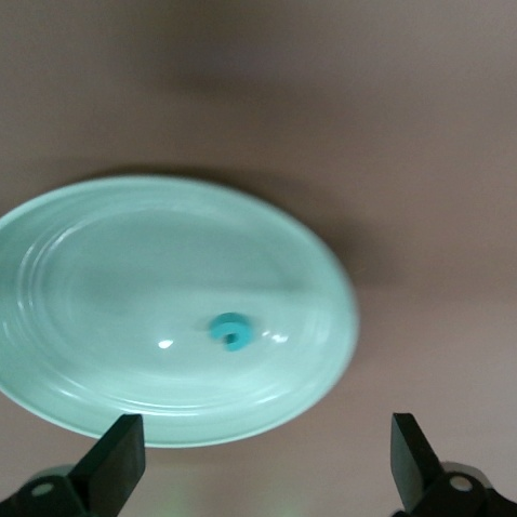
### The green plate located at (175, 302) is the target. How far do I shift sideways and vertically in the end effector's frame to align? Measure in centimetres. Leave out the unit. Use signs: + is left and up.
(+5.5, +3.6)

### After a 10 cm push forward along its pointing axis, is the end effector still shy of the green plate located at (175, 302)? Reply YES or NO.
NO.

